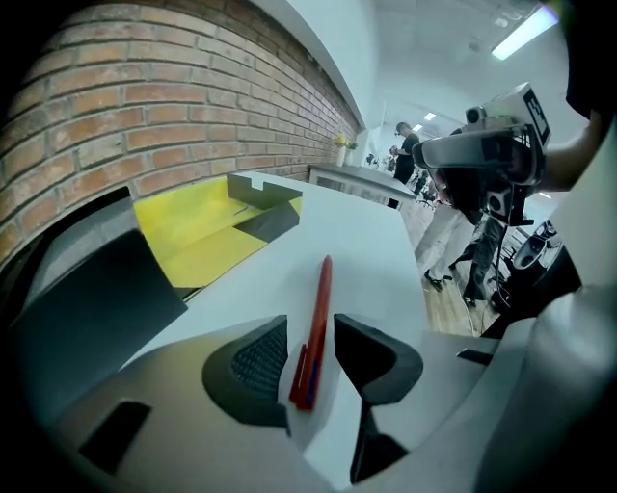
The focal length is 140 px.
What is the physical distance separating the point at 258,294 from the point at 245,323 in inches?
1.17

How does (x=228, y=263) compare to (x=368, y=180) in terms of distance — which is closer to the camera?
(x=228, y=263)

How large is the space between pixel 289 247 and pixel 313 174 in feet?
3.246

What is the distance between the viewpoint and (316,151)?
1.029 meters

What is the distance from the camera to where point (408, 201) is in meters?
0.813

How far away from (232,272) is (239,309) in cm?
4.3

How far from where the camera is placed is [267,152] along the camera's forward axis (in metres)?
0.596

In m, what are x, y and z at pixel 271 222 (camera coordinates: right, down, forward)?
(-0.045, -0.029, 0.171)

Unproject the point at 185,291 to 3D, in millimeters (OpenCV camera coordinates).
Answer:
(-106, 38, 100)

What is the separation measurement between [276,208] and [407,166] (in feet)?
7.896

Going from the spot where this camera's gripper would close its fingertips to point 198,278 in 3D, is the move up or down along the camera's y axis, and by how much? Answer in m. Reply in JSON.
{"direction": "up", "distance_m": 0.025}

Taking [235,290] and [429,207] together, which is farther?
[429,207]

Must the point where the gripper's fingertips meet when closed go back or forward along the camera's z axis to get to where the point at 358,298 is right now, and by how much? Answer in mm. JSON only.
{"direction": "forward", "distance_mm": 26}

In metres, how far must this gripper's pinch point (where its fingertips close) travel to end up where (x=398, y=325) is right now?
0.078

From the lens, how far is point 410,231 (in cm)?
240.9

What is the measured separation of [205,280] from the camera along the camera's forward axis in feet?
0.385

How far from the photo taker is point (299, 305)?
12.4cm

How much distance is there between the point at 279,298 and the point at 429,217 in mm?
4857

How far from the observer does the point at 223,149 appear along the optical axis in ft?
1.316

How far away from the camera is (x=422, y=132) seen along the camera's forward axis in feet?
10.353

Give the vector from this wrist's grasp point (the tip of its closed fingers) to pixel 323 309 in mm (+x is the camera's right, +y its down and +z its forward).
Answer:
(4, 0, 7)

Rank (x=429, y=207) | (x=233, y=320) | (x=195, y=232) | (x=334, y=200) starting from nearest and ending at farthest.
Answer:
(x=233, y=320), (x=195, y=232), (x=334, y=200), (x=429, y=207)

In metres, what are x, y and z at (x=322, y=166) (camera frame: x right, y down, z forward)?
(0.105, -0.622, 1.035)

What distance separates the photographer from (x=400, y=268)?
183 mm

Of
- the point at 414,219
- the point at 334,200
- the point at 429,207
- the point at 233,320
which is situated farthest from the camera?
the point at 429,207

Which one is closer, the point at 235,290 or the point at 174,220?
the point at 235,290

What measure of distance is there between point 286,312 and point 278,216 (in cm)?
11.4
